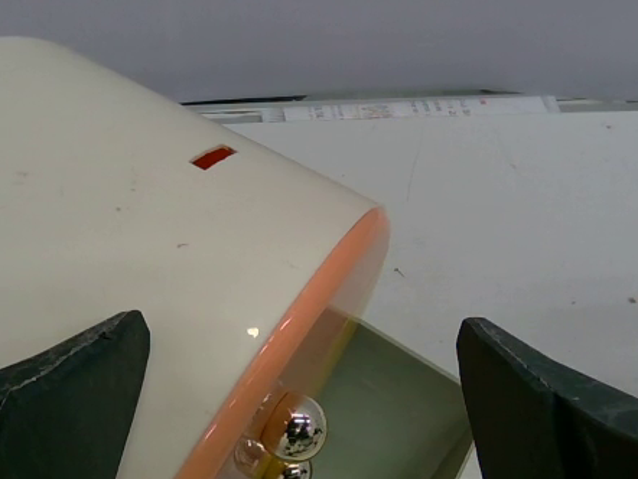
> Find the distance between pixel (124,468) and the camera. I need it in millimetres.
I'd say 135 mm.
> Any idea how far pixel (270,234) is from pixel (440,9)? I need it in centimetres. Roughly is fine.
Around 41 cm, point to point.
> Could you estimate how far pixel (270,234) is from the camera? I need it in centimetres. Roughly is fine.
Estimated at 18 cm.
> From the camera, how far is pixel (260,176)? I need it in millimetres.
That's 200 mm.
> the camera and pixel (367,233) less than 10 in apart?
yep
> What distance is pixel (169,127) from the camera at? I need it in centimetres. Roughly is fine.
It's roughly 21 cm from the lens.
